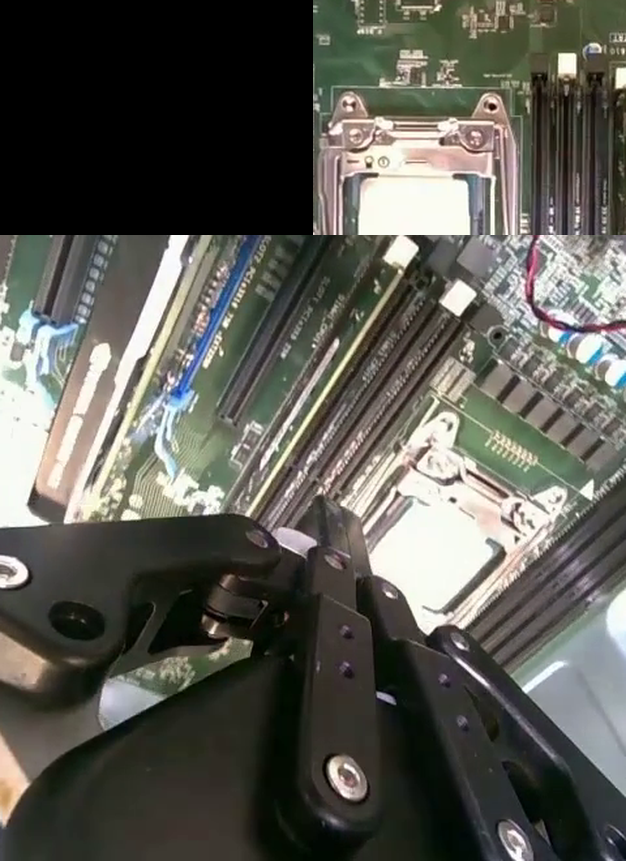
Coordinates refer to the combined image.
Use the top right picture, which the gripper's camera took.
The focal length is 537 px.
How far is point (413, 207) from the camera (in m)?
0.201
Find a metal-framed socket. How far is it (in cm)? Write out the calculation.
Position in the image: (418, 140)
Opposite edges: (317, 222), (518, 222)
Size in pixels = 518 - 317 = 201 px
Actual size ≈ 7.8 cm
Distance from the camera = focal length × actual size / size in pixels = 537 × 7.8 / 201 = 20.8 cm
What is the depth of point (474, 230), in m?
0.203
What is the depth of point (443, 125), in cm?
20.5
